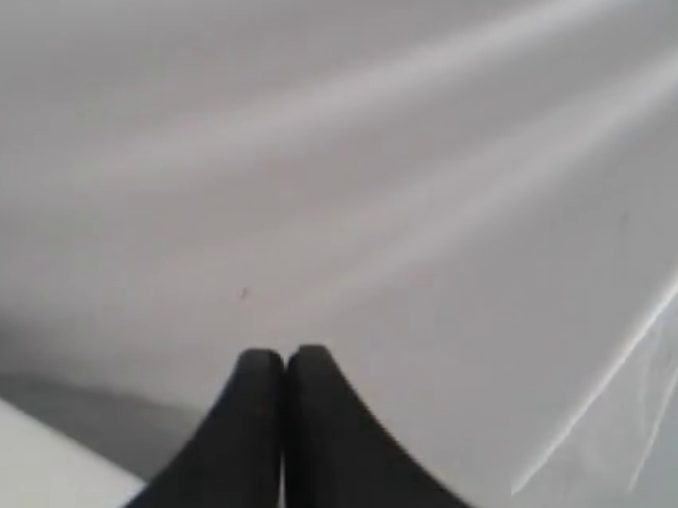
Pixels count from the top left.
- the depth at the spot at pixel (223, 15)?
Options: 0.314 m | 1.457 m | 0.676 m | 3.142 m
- 0.676 m
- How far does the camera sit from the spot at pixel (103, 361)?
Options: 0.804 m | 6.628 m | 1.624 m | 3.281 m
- 0.804 m
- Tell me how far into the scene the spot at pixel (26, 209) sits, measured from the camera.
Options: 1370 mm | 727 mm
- 727 mm
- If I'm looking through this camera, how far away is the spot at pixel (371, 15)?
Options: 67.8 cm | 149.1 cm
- 67.8 cm
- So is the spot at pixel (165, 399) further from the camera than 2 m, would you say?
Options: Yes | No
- No
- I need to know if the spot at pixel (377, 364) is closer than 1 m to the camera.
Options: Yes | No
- Yes
